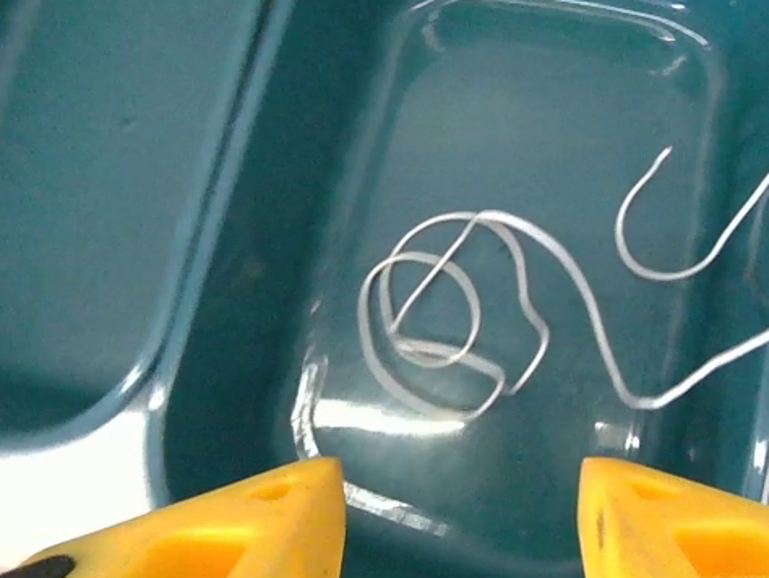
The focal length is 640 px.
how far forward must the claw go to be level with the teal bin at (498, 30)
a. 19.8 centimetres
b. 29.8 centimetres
a.
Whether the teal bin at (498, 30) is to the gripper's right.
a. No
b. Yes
b.
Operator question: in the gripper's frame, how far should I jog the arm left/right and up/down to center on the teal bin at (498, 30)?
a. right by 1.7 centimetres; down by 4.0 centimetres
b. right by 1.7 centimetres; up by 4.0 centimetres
b.
